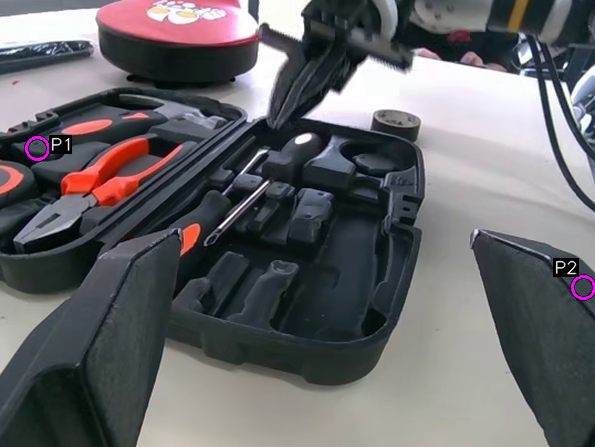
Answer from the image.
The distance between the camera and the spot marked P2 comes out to 7 centimeters.
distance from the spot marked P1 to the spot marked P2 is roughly 31 centimeters
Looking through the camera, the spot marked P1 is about 28 centimeters away.
